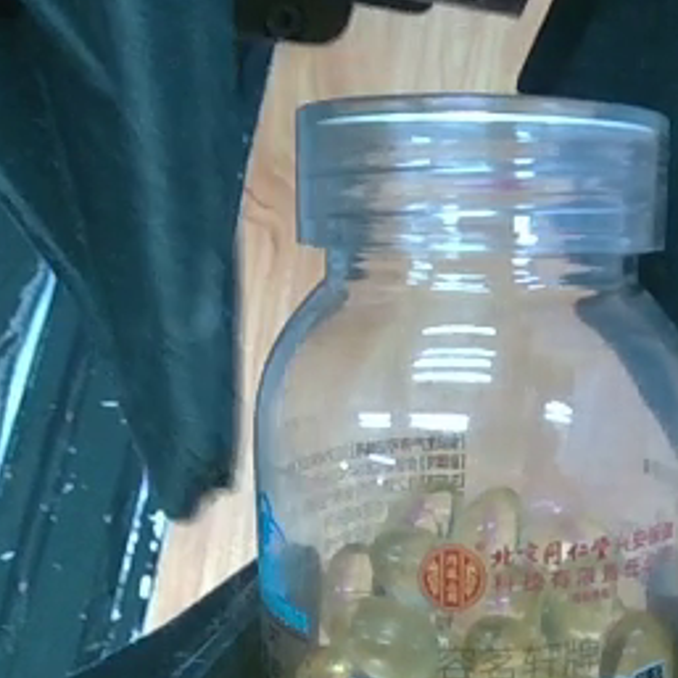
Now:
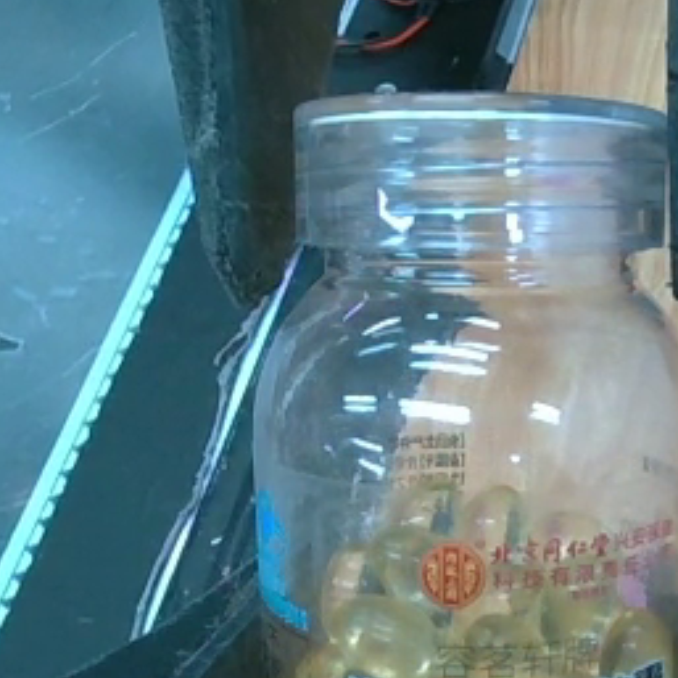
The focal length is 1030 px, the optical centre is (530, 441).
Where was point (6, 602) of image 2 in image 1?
out of view
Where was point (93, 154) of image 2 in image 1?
out of view
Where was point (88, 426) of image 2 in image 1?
out of view
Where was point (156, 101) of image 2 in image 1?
out of view
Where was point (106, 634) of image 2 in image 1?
out of view
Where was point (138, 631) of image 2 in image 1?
out of view
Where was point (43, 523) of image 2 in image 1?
out of view
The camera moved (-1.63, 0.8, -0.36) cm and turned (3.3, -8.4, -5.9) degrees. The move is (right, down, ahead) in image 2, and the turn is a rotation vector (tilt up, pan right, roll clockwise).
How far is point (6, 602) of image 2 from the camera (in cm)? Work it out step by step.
Same point in image 1: out of view, so can't triangulate
Depth ≈ 36.9 cm
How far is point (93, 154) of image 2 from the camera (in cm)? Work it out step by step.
Same point in image 1: out of view, so can't triangulate
Depth ≈ 46.1 cm
